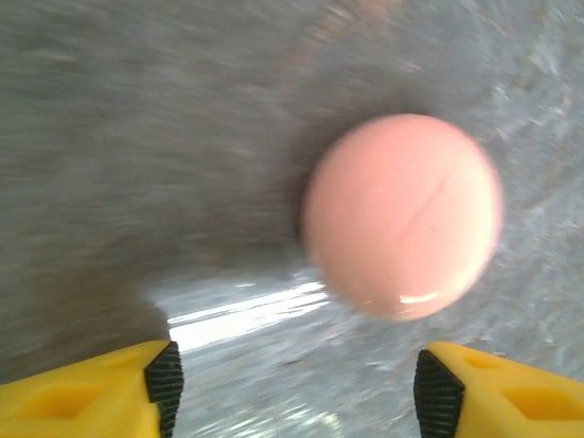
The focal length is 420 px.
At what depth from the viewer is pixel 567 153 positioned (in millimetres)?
148

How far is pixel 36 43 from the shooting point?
2.66 inches

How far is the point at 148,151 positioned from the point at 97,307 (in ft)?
0.11

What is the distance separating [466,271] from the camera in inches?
3.87

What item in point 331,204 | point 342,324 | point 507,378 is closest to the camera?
point 507,378

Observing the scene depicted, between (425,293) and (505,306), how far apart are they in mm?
83

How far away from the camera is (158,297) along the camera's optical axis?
0.301 ft

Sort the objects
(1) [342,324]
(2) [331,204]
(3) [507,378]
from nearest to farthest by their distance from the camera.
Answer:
(3) [507,378] < (2) [331,204] < (1) [342,324]

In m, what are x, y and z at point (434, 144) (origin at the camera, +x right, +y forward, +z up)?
(0.031, 0.089, 0.016)

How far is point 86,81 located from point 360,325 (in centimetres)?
9.5

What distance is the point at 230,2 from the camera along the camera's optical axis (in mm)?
79

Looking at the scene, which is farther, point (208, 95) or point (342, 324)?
point (342, 324)

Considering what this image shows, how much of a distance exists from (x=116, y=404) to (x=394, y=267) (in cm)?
5.9

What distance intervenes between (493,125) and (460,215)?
48 mm

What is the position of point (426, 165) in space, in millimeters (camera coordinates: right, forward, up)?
(29, 88, 11)

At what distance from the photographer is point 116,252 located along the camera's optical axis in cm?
8.5

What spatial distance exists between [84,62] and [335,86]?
2.07 inches

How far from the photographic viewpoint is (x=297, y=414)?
0.12m

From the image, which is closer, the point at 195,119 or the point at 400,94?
the point at 195,119

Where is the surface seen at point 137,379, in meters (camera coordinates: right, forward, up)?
(-0.026, 0.071, -0.027)

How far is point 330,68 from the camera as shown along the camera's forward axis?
0.09 meters

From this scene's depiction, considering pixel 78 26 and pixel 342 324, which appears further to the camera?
pixel 342 324

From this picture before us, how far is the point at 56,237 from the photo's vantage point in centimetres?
7.8
